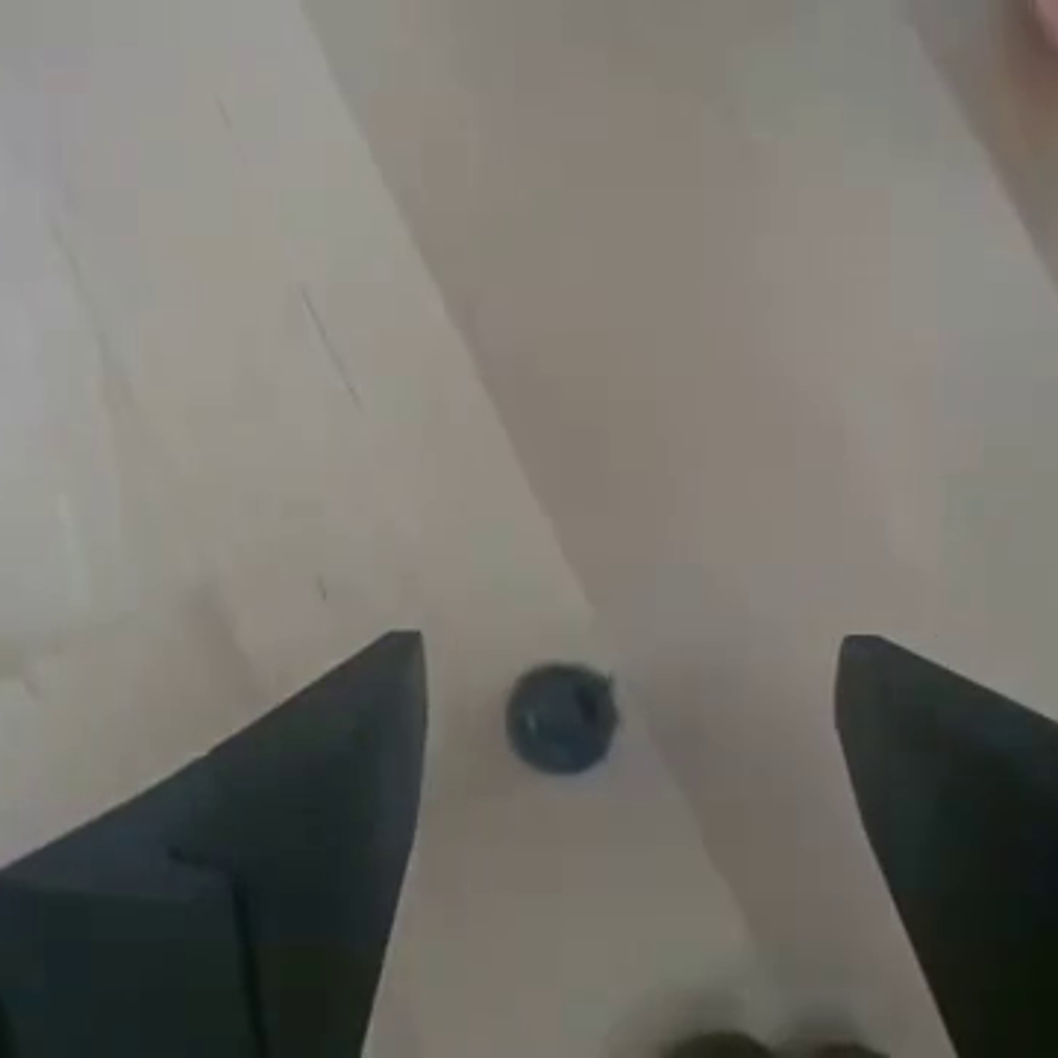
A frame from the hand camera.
gripper opening for the tiny dark berry at pixel (559, 715):
16 millimetres
the tiny dark berry at pixel (559, 715) distance to camera:
138 millimetres
